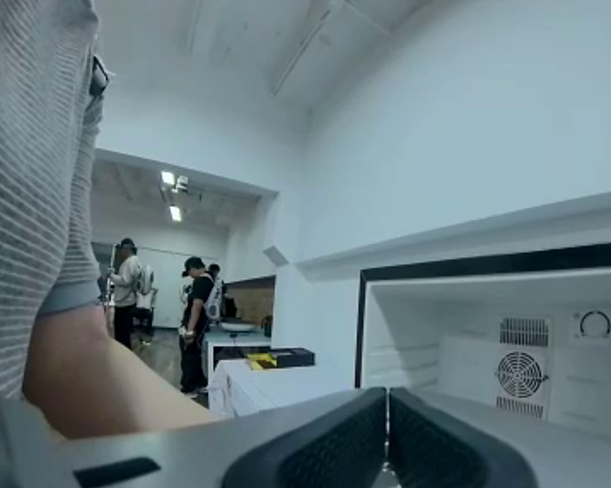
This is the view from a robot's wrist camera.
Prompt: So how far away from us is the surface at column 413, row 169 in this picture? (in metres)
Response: 1.153

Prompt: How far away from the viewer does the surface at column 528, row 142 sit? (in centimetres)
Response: 62.3

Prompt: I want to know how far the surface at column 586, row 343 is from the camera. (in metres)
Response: 0.210

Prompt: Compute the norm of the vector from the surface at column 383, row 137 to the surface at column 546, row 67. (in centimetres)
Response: 96.6

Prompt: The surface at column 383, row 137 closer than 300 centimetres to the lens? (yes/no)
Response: yes

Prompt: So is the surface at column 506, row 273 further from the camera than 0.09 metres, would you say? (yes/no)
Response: yes

